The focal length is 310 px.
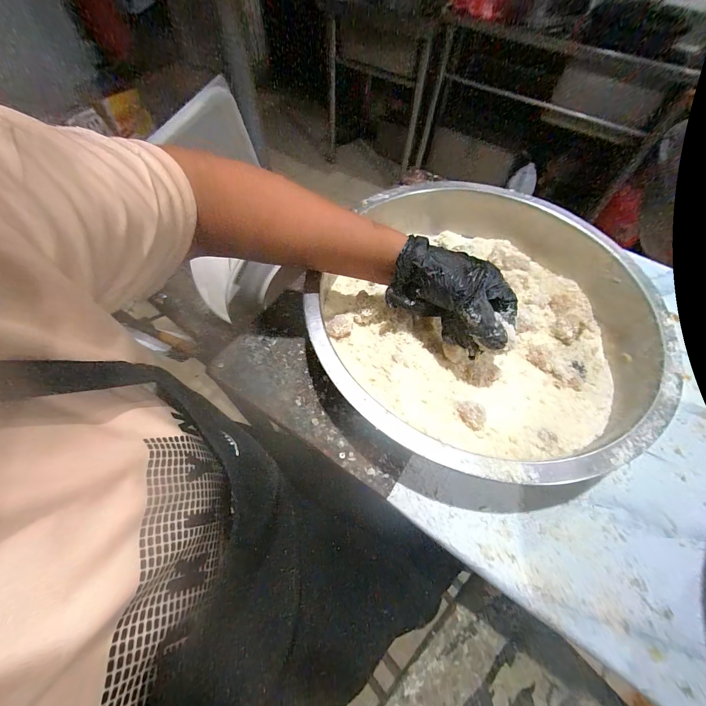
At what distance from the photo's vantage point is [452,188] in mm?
427

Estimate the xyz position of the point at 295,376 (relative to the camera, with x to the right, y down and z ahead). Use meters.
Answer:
(-0.067, 0.028, 0.362)

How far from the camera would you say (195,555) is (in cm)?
17.5

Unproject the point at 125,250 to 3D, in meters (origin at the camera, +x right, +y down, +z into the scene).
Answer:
(-0.144, -0.065, 0.197)

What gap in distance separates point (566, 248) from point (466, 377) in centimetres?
24.8

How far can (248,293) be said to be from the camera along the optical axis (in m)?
0.505

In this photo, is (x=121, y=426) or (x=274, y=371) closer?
(x=121, y=426)

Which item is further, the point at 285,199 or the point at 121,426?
the point at 285,199

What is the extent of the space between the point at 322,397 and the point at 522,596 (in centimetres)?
25.4

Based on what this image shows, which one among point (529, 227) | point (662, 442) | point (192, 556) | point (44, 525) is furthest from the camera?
point (529, 227)

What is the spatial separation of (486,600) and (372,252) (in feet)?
1.418

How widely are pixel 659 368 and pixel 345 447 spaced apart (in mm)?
315

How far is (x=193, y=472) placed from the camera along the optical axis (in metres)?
0.185

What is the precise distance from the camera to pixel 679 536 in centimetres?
29.5

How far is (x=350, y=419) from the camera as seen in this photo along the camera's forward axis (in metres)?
0.335

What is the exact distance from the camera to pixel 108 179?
183 mm

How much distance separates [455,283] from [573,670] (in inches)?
18.24

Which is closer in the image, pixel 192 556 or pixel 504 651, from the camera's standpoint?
pixel 192 556

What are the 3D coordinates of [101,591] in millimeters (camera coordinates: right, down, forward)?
(-107, 101, 132)

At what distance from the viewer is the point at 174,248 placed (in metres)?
0.237

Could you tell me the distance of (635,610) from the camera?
0.879 ft

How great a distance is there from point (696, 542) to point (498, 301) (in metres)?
0.291

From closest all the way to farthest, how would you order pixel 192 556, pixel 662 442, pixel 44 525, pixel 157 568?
pixel 44 525 < pixel 157 568 < pixel 192 556 < pixel 662 442
